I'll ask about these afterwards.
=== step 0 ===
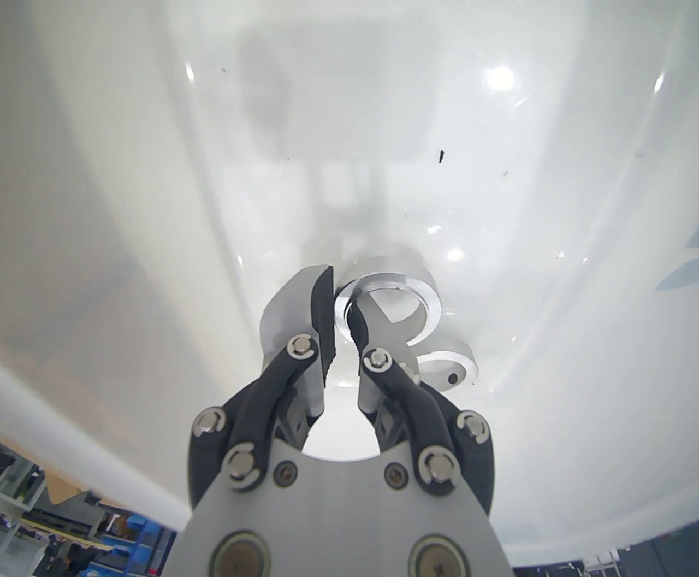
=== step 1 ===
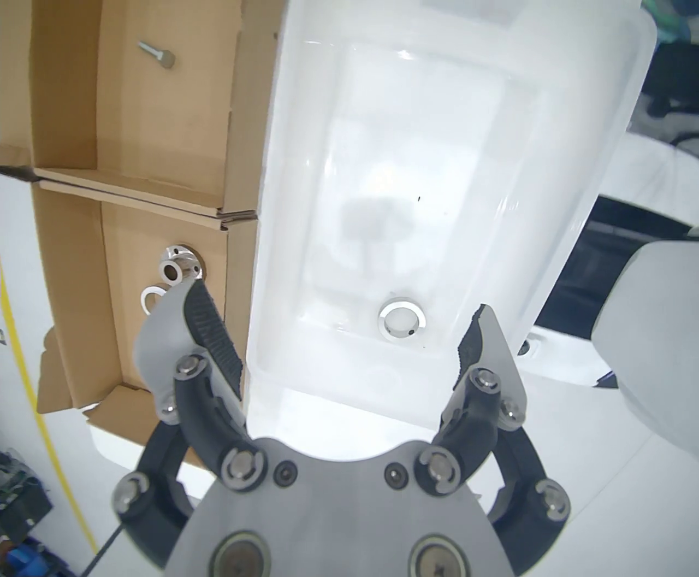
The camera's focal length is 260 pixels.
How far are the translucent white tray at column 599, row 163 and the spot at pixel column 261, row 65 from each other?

30.0 cm

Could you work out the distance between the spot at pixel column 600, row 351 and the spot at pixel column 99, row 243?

62.0 cm

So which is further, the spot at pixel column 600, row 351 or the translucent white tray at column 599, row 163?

The spot at pixel column 600, row 351

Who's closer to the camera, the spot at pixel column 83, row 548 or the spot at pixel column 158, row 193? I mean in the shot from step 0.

The spot at pixel column 158, row 193

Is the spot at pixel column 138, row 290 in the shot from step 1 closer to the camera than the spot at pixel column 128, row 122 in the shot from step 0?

Nope

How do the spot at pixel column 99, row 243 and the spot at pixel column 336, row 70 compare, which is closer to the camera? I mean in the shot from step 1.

The spot at pixel column 336, row 70

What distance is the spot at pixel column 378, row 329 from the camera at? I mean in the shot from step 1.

28.4 cm

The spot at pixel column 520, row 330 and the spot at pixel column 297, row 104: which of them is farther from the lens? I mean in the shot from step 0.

The spot at pixel column 520, row 330

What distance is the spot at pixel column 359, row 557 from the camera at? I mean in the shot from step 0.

4.5 cm

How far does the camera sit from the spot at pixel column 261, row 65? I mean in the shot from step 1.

20.1 cm

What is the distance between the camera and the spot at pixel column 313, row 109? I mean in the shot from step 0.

9.4 cm

